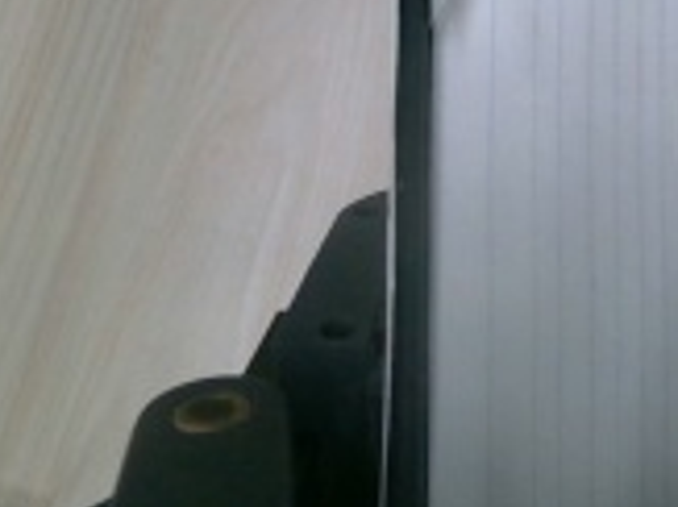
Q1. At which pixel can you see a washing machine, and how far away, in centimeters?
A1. Can't see any washing machine.

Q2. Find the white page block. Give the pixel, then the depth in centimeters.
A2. (x=630, y=201), 7 centimeters

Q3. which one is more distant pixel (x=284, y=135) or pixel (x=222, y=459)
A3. Pixel (x=284, y=135).

